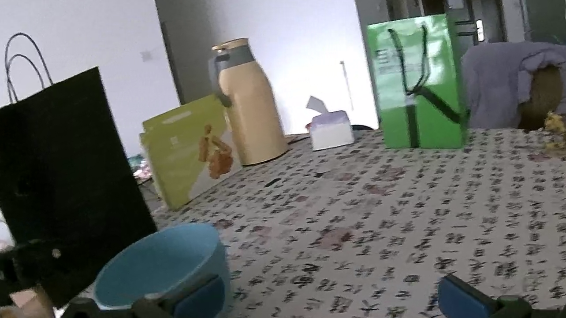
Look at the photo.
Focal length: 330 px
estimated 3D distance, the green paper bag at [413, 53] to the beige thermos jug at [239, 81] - 41.3 centimetres.
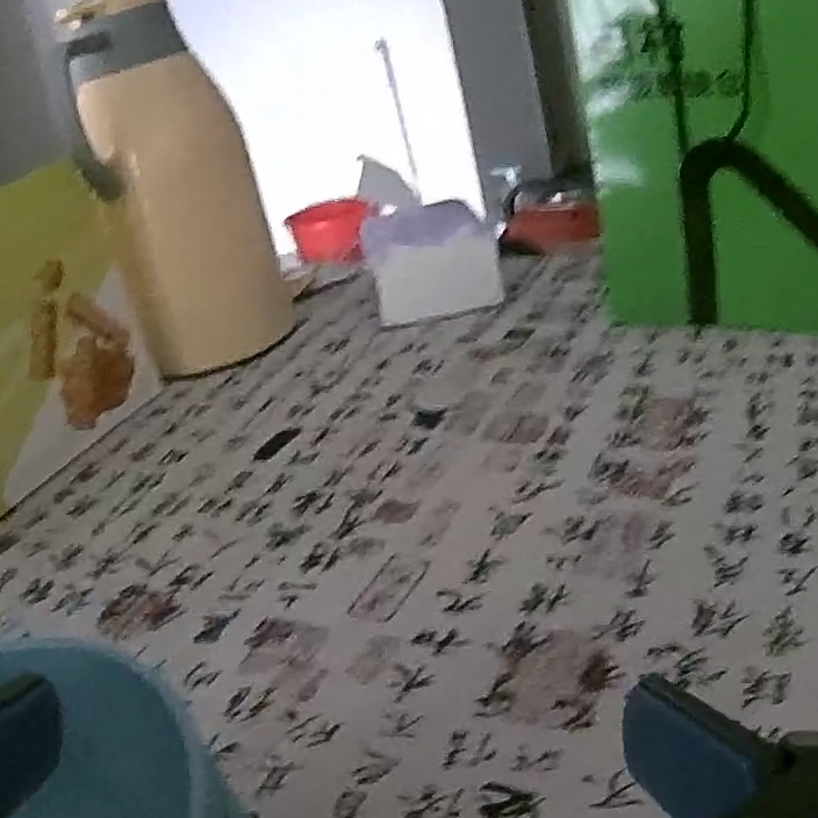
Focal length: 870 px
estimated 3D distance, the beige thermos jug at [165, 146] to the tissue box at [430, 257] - 22.2 centimetres.
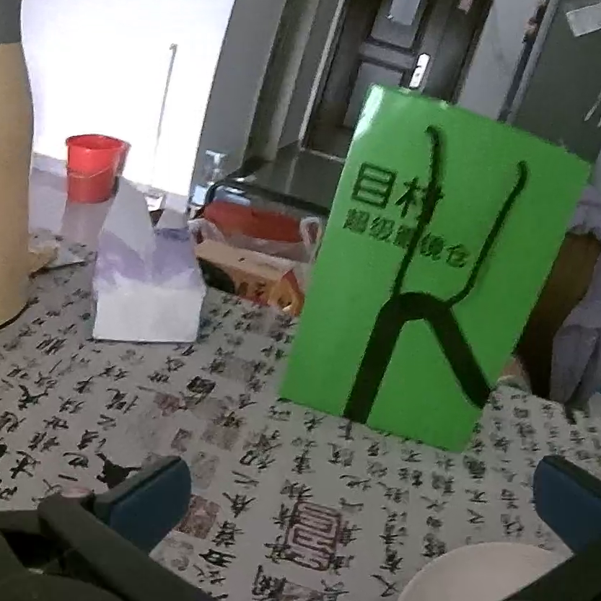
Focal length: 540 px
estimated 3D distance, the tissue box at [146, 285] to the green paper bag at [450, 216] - 27.1 centimetres.
